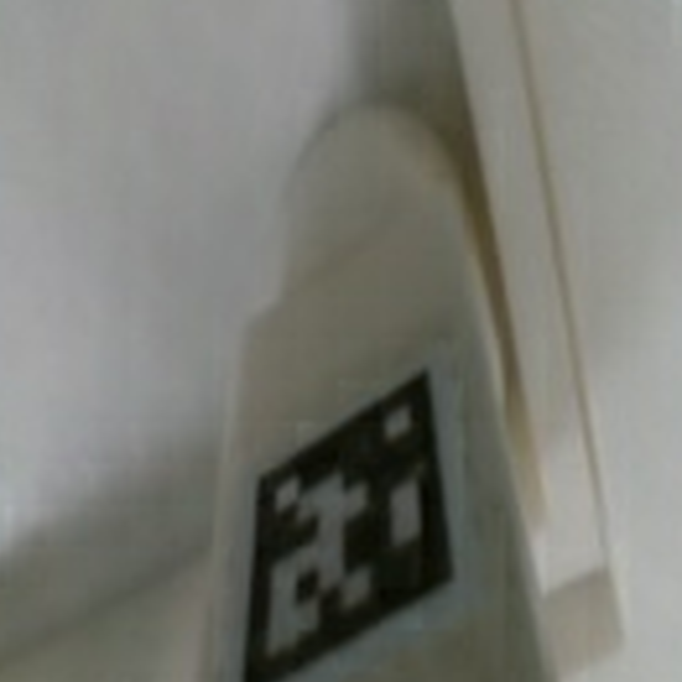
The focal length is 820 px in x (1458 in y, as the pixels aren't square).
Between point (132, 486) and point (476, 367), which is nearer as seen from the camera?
point (476, 367)

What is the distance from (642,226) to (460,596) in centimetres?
5.3

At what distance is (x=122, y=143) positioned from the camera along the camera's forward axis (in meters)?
0.128

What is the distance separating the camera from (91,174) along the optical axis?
0.424ft

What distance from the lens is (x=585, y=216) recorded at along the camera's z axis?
4.20 inches

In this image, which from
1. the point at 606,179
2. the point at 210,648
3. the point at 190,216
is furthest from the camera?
the point at 190,216

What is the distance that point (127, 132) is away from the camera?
0.419 feet

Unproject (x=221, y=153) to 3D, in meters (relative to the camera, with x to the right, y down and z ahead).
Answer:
(-0.019, -0.016, 0.129)

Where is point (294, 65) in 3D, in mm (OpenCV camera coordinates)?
(-7, -24, 125)

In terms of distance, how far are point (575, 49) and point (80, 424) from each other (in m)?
0.087

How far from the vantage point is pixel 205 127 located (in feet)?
0.419

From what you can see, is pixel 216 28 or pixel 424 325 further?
pixel 216 28

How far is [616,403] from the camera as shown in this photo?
0.114 m

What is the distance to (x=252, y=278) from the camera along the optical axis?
134 millimetres

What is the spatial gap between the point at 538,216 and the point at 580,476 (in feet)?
0.080

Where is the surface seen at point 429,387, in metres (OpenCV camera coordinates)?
(0.009, 0.003, 0.085)

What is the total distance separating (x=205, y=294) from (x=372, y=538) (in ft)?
0.212

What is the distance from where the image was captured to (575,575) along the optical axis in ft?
0.400

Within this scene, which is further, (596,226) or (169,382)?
(169,382)

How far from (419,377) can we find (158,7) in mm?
59

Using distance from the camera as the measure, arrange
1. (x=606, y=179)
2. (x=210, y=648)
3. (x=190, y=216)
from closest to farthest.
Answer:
(x=210, y=648), (x=606, y=179), (x=190, y=216)

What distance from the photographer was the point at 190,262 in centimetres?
13.3

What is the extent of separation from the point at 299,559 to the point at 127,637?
70mm
